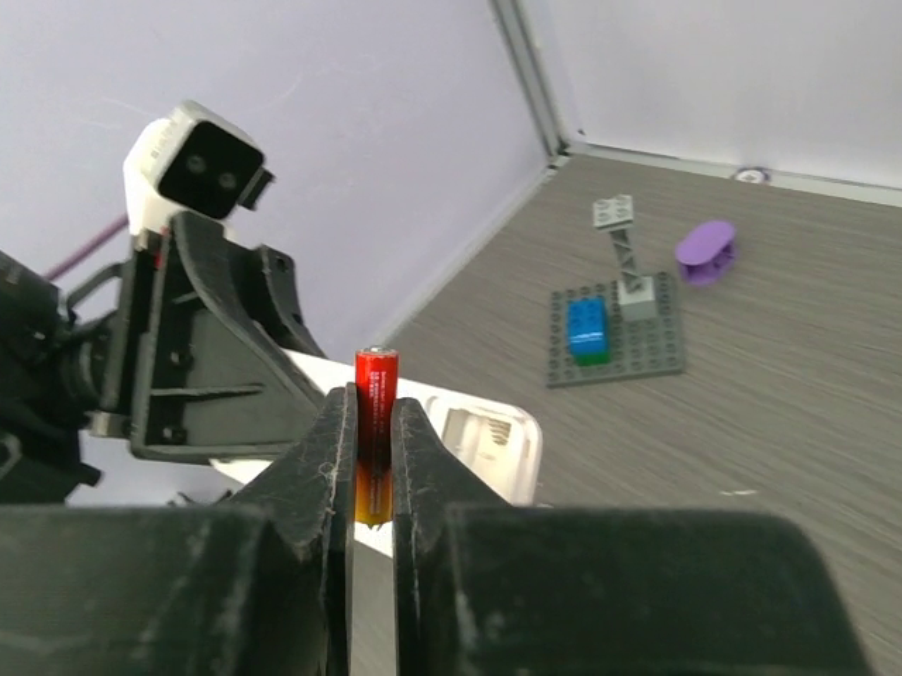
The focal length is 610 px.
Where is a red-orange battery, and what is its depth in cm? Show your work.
Location: (378, 358)
Edges: (377, 347), (377, 524)
Size in the image = 524 - 347 = 177 px
Actual size ≈ 4.1 cm
Distance = focal length * actual size / size in the image = 610 * 4.1 / 177 = 14.1 cm
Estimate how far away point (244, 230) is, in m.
0.70
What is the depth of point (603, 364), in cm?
59.7
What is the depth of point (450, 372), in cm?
69.9
